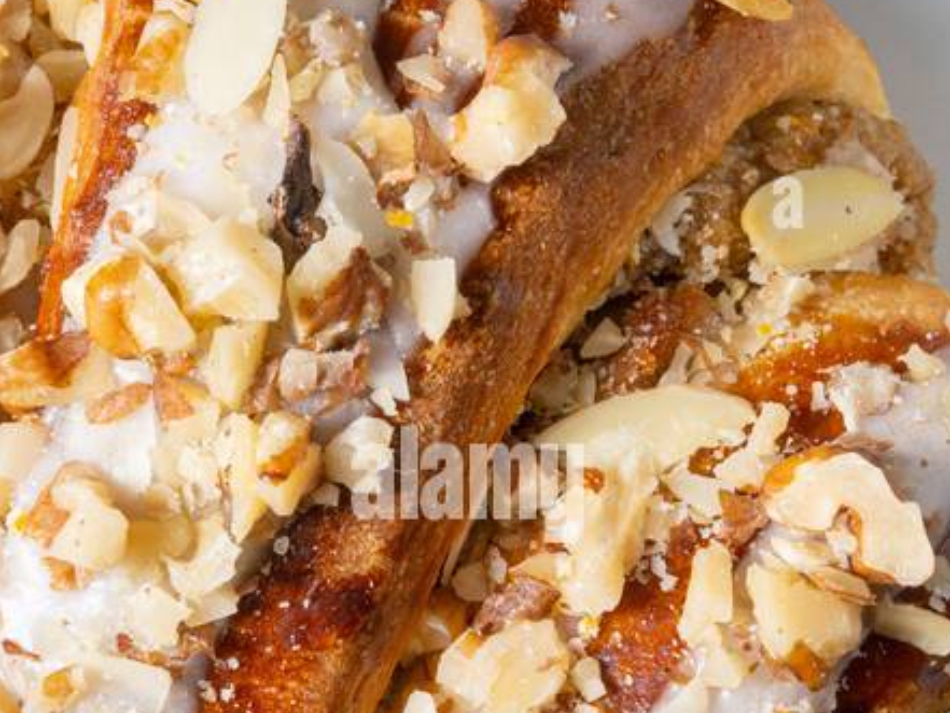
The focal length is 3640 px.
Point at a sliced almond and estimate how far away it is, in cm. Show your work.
Position in the image: (653, 425)
Opposite edges: (539, 440), (757, 412)
Size in the image = √((757 − 539)² + (440 − 412)²) = 220 px
Physical size ≈ 1.9 cm
Depth = focal length × physical size / size in the image = 3640 × 1.9 / 220 = 31.4 cm
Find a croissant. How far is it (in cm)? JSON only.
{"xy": [216, 429], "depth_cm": 29.3}
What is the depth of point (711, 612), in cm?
29.8
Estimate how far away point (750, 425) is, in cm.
30.7
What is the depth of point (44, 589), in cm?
29.3
